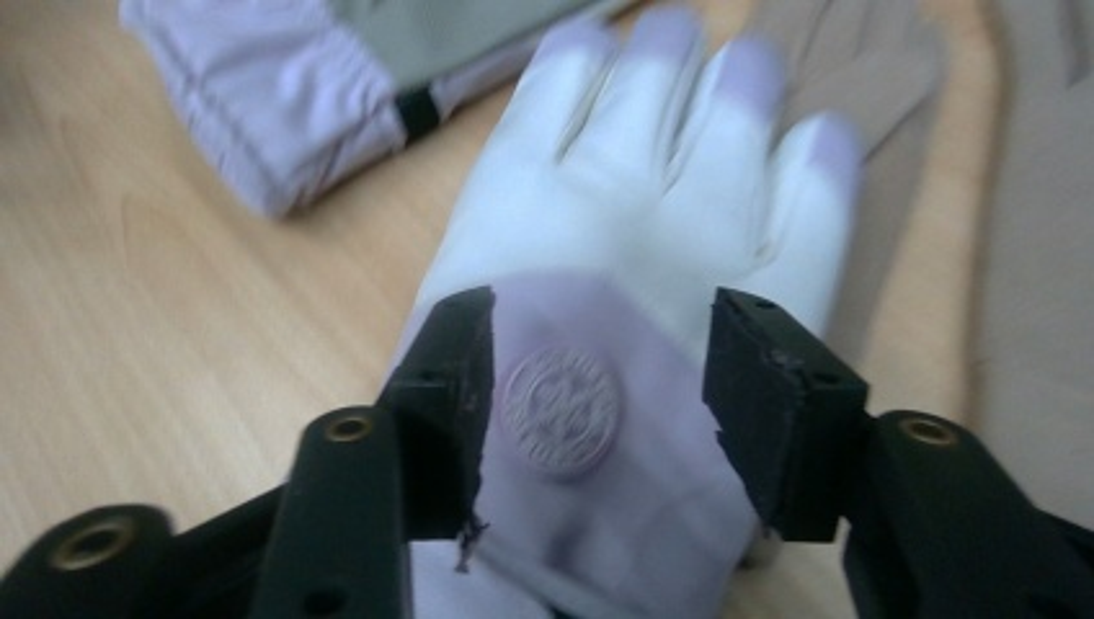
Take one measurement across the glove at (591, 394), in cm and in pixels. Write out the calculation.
Actual size ≈ 15.3 cm
Endpoints: (524, 585), (710, 60)
Size in pixels = √((710 − 524)² + (585 − 60)²) = 557 px
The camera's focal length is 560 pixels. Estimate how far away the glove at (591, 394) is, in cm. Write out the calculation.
Distance = focal length × actual size ÷ size in pixels = 560 × 15.3 ÷ 557 = 15.4 cm
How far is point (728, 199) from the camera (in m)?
0.144
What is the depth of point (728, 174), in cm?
14.7
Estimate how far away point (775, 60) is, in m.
0.176
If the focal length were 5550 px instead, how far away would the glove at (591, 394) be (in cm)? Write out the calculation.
Distance = focal length × actual size ÷ size in pixels = 5550 × 15.3 ÷ 557 = 152.5 cm
